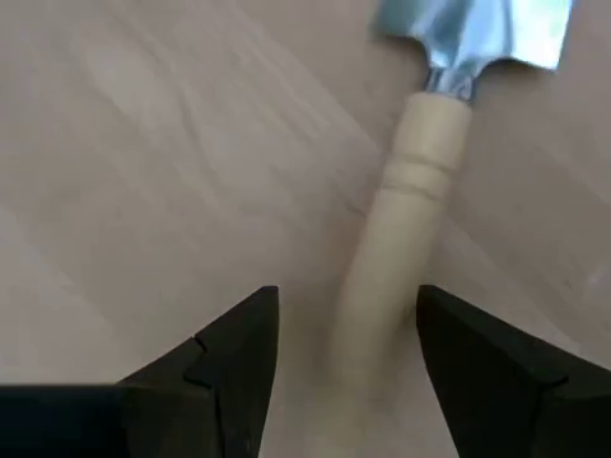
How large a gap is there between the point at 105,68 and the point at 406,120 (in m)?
0.092

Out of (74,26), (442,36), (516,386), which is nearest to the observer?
(516,386)

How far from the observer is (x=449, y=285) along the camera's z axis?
113 mm

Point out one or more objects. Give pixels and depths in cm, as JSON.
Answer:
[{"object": "trowel", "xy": [413, 191], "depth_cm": 10.9}]

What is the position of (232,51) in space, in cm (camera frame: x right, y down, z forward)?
(-2.1, -5.2, 12.0)

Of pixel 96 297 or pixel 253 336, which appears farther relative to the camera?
pixel 96 297

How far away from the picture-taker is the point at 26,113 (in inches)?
5.12

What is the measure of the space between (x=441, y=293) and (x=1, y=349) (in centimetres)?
13.7

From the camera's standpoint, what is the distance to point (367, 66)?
115 millimetres

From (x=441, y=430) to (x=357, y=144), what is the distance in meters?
0.083

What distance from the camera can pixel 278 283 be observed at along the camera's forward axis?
120 mm

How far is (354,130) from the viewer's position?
11.6 cm

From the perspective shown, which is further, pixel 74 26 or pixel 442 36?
pixel 74 26

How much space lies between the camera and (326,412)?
0.118 metres

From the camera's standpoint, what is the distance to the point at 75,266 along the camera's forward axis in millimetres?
128

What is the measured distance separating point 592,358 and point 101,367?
0.142 m

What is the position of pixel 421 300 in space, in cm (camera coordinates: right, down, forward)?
(2.8, 1.7, 9.8)

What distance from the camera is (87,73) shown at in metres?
0.127
